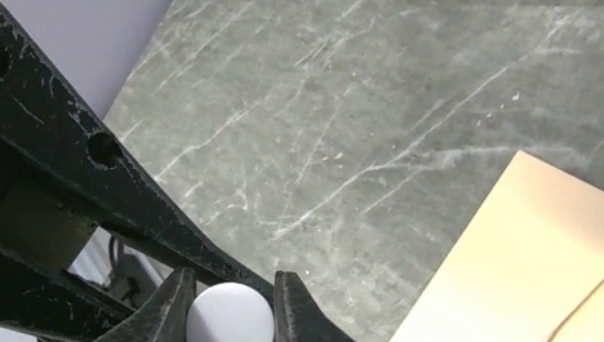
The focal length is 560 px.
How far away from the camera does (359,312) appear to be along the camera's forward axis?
43.9cm

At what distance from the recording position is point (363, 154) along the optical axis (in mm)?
470

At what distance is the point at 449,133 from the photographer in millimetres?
434

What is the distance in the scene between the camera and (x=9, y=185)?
4.91 inches

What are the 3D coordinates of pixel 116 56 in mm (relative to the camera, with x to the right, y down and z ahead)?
(-222, -137, 665)

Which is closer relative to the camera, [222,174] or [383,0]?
[383,0]

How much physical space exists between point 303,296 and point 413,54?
1.245 feet

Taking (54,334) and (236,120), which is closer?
(54,334)

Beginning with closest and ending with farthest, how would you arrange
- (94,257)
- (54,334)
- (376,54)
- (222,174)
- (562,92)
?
(54,334) < (562,92) < (376,54) < (222,174) < (94,257)

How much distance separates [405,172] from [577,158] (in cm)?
11.9

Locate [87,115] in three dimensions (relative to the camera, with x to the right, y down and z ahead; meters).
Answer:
(-0.050, -0.013, 0.128)

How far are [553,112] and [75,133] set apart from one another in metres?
0.352

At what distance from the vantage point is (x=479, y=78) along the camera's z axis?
432mm

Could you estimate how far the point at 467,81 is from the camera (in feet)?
1.432

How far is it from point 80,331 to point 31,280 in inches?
0.70

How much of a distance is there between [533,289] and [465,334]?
5.5 cm

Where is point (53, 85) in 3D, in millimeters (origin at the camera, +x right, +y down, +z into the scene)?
(-55, -19, 121)

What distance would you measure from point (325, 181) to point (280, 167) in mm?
51

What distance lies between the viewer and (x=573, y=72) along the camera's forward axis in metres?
0.396

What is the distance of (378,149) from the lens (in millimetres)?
464

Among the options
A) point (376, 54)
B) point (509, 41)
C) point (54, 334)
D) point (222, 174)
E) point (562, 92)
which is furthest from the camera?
point (222, 174)

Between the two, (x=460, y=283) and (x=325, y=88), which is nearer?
(x=460, y=283)

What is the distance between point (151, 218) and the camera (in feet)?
0.456
